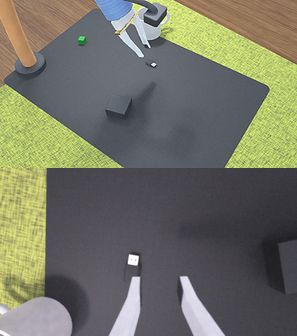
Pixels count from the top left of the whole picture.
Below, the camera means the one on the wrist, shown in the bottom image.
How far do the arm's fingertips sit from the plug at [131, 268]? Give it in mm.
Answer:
85 mm
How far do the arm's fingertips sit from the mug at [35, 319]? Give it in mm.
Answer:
148 mm
